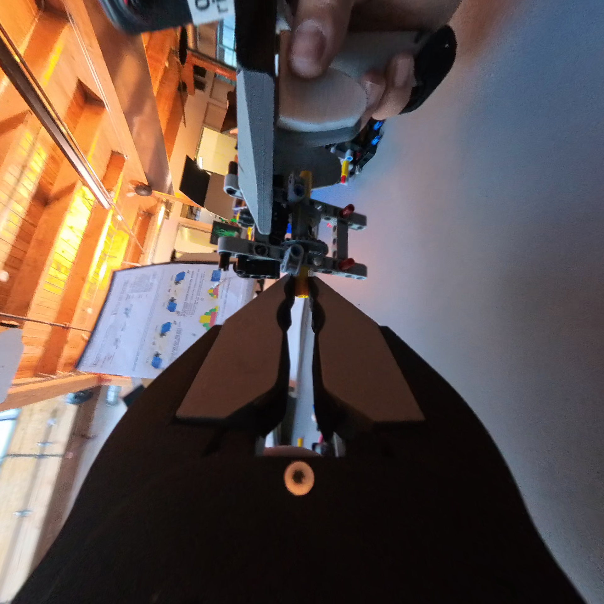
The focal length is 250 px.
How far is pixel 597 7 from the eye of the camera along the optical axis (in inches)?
4.12

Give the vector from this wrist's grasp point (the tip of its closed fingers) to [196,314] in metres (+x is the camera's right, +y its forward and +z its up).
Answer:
(-0.247, 0.440, -0.044)

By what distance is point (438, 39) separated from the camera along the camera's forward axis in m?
0.141

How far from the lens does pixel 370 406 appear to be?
0.068 meters

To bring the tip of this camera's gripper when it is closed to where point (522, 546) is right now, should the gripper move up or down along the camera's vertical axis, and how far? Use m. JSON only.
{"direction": "down", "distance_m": 0.058}

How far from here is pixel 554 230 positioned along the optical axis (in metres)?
0.105

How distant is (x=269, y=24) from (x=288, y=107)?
1.15 inches

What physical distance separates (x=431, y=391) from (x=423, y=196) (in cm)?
15.8

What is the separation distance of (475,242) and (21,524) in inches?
286.45

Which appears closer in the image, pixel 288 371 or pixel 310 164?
pixel 288 371

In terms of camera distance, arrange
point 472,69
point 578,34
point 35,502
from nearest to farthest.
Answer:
1. point 578,34
2. point 472,69
3. point 35,502

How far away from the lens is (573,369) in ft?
0.300

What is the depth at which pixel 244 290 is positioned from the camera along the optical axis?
0.575 m

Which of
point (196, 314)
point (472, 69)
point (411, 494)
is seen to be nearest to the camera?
point (411, 494)

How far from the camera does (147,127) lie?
4.869 meters

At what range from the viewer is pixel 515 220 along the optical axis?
0.120 m

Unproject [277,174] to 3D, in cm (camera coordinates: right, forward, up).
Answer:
(-1.5, 15.4, 7.8)

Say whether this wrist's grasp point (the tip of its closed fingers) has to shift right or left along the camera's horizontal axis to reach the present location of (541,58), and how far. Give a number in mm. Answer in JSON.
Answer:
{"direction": "right", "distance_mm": 116}

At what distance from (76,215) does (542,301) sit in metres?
6.363

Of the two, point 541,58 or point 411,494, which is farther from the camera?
point 541,58

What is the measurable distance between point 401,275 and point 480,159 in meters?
0.081

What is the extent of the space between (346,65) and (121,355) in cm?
69.6

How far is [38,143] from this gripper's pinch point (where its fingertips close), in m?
5.330

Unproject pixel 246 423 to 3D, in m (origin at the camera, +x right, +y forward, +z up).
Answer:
(-0.015, 0.066, -0.032)

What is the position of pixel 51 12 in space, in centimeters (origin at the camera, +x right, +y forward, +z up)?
(-311.5, 315.0, 359.6)

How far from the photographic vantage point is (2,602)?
147.59 inches

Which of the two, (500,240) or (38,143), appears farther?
(38,143)
